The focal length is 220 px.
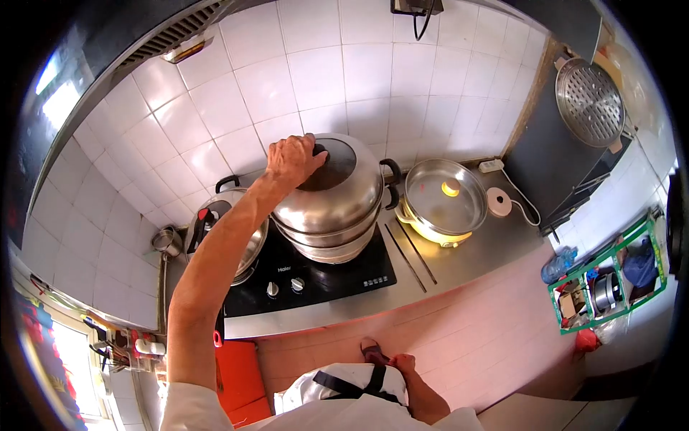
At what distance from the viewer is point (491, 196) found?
904 mm

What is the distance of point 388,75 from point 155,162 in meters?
0.85

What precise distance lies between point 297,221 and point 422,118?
605 millimetres

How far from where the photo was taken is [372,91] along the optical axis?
1.971 feet

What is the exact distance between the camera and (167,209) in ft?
2.40

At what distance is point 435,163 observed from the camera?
0.79 meters

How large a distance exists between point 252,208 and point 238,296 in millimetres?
468

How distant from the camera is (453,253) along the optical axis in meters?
0.83

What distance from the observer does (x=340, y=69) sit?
52.5 cm

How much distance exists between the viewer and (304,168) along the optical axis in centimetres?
37.1

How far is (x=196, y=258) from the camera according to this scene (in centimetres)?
25.1

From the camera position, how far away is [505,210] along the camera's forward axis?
33.75 inches

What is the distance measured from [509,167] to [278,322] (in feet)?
4.66

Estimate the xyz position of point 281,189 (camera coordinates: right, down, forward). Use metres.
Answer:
(-0.104, -0.055, 0.337)

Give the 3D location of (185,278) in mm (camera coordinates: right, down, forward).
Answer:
(-222, 75, 237)

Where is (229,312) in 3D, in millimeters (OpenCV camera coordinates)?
(-392, 297, 621)
